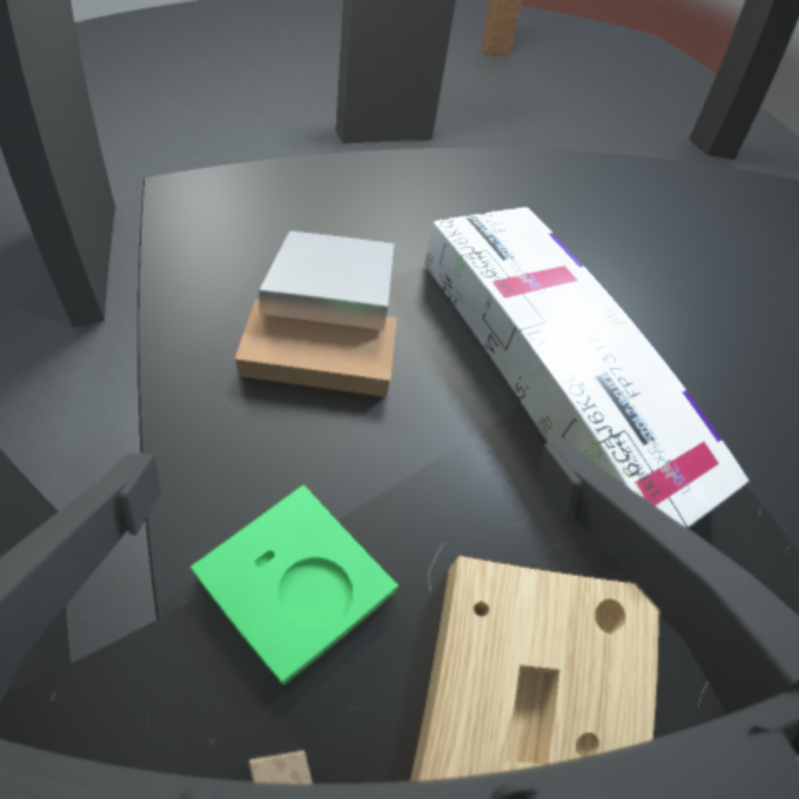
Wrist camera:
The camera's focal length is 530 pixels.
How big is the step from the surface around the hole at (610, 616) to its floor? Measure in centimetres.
1.2

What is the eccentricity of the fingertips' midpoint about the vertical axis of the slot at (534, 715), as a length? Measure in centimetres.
10.9

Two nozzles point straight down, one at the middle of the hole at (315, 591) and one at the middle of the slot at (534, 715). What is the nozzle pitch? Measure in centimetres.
11.3

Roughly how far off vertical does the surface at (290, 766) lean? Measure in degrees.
89

